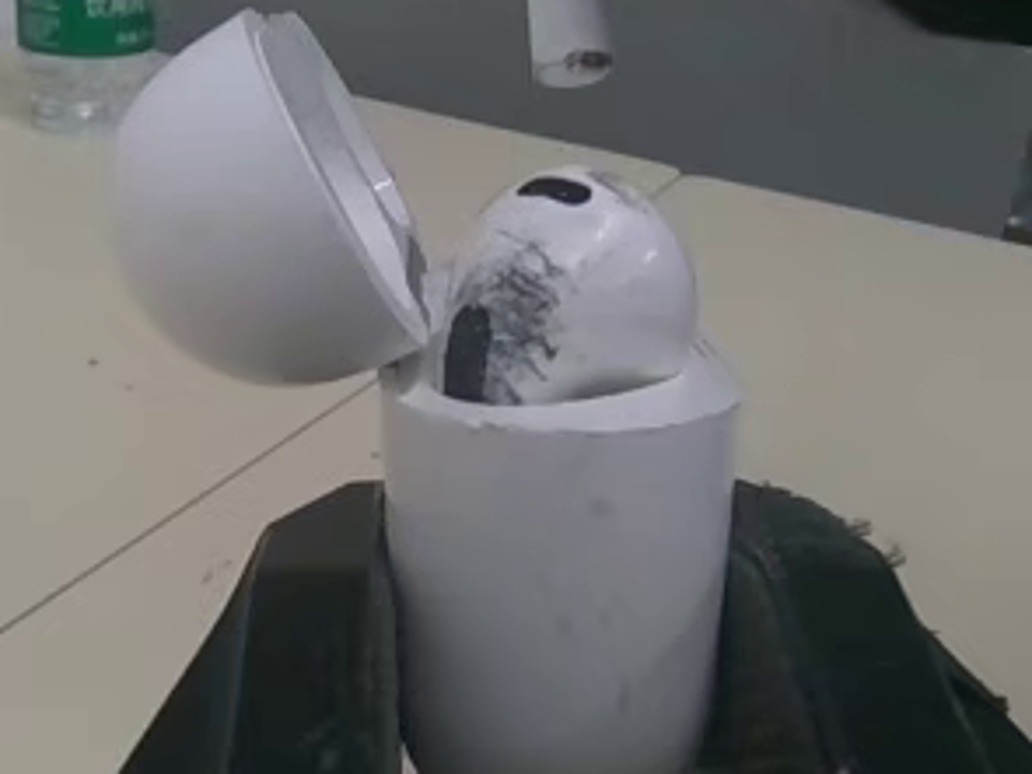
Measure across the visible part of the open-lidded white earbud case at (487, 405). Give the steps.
Physical size ≈ 4.8 cm
Edge pixels: (255, 14), (693, 751)
Size in pixels = √((693 - 255)² + (751 - 14)²) = 857 px
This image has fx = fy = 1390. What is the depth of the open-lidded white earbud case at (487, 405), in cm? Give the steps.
Distance from the camera = focal length · physical size / size in pixels = 1390 · 4.8 / 857 = 7.8 cm
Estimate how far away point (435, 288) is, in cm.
7.9
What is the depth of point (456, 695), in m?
0.077
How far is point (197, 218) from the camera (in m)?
0.074
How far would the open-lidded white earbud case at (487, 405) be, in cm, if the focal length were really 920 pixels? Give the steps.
Distance from the camera = focal length · physical size / size in pixels = 920 · 4.8 / 857 = 5.2 cm
